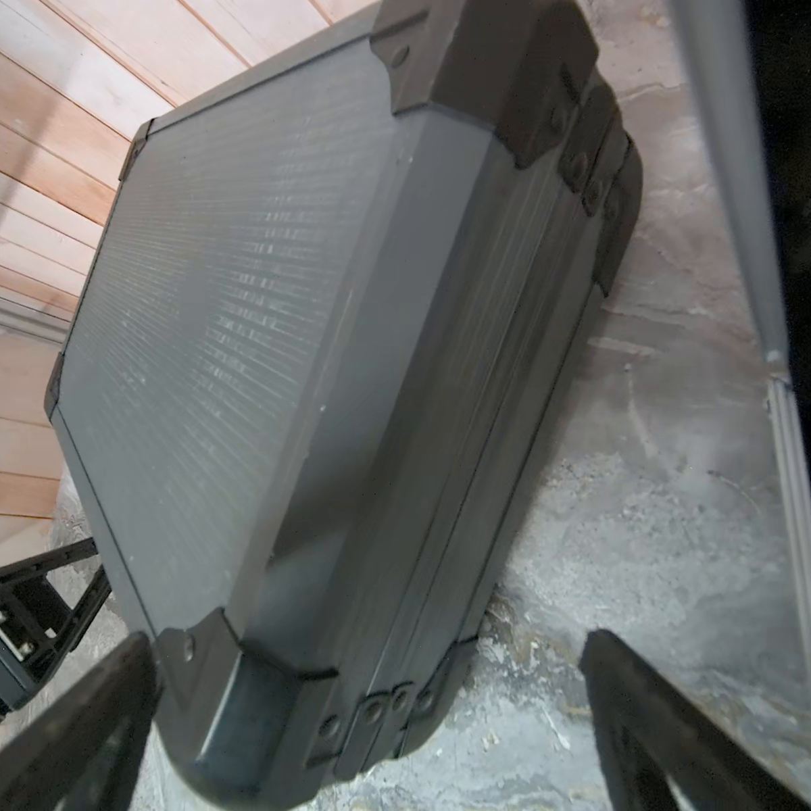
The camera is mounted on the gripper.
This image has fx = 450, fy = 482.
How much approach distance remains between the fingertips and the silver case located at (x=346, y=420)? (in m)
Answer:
About 0.028 m, forward only.
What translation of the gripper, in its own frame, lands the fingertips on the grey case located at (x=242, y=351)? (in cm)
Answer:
The gripper should go 4.1 cm to the left, 3.9 cm up and 6.7 cm forward.
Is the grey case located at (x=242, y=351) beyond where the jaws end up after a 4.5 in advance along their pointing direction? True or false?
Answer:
false
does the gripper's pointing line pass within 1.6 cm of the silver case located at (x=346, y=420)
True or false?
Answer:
false
